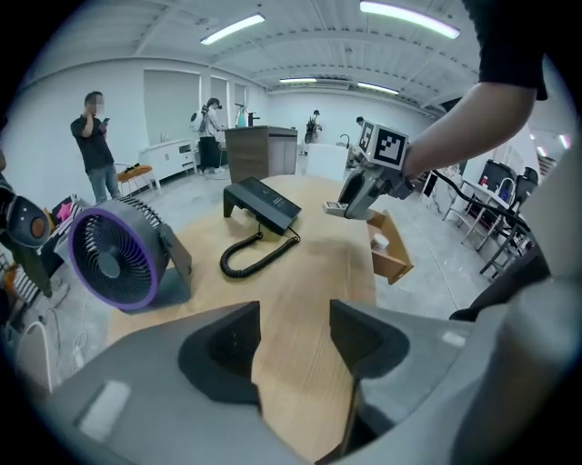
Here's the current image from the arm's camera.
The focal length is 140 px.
The camera sees the surface at (x=245, y=252) at a depth of 0.28 m.
Measured in 3D, the distance from the surface at (x=303, y=268) to the surface at (x=245, y=252) is 0.13 m.
Taking depth into account, the surface at (x=216, y=144) and the surface at (x=188, y=239) are 3.14 m apart.
